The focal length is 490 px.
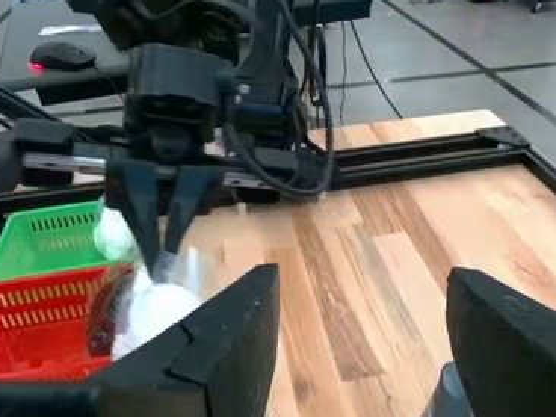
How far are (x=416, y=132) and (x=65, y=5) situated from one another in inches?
37.38

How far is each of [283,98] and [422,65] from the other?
315.3 cm

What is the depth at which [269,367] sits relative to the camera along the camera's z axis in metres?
0.095

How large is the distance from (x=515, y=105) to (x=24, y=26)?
2.701 meters

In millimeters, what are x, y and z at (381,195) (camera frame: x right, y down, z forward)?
(142, -18, 660)

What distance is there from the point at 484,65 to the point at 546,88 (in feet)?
1.661

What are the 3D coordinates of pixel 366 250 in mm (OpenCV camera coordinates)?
(105, 49, 572)

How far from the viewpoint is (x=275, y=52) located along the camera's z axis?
56.1 cm

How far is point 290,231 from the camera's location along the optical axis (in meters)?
0.611

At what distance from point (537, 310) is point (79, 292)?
481 mm

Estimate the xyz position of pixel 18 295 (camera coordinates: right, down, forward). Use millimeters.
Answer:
(-244, 82, 485)

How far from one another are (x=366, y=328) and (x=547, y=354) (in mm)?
429

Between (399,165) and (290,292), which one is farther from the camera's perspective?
(399,165)

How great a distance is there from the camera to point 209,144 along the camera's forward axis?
1.164 ft

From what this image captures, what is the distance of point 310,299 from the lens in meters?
0.516

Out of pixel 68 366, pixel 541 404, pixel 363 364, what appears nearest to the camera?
pixel 541 404

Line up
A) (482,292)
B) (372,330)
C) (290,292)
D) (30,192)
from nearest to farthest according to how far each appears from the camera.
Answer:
(482,292) < (372,330) < (290,292) < (30,192)

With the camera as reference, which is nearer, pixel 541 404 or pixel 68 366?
pixel 541 404

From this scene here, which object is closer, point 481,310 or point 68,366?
point 481,310

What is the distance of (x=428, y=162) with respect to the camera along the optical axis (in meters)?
0.693

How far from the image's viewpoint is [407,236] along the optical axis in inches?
23.16

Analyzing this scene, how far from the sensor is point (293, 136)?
0.607 m

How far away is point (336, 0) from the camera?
104.2 centimetres
